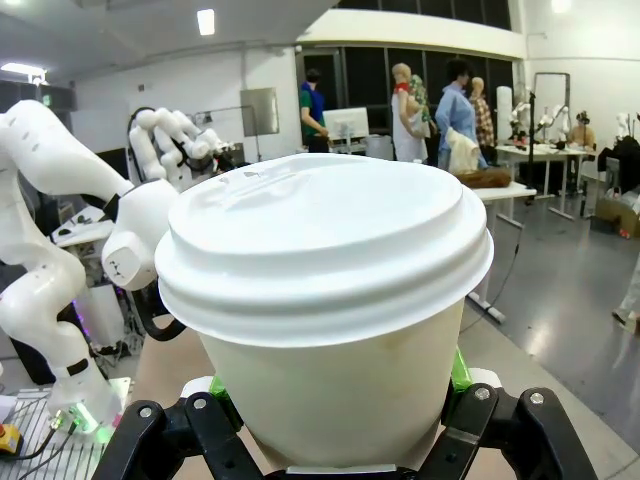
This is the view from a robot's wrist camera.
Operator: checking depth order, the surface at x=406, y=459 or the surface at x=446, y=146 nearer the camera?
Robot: the surface at x=406, y=459
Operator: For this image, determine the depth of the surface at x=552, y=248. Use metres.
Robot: 3.04 m
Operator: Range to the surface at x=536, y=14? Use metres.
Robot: 4.78 m
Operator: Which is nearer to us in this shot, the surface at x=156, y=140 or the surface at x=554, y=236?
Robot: the surface at x=156, y=140
